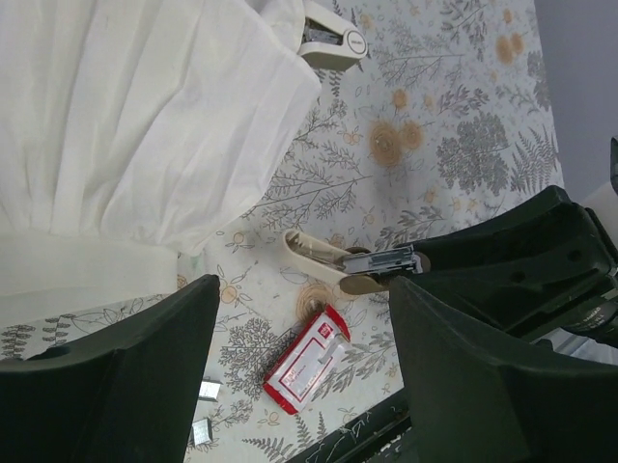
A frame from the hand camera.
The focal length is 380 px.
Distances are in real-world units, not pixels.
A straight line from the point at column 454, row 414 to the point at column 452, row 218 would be 0.36 m long.
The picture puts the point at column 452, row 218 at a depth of 0.42 m.
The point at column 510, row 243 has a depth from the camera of 0.26 m.
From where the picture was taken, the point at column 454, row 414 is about 0.08 m away.
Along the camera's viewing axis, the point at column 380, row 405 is 0.35 m out.
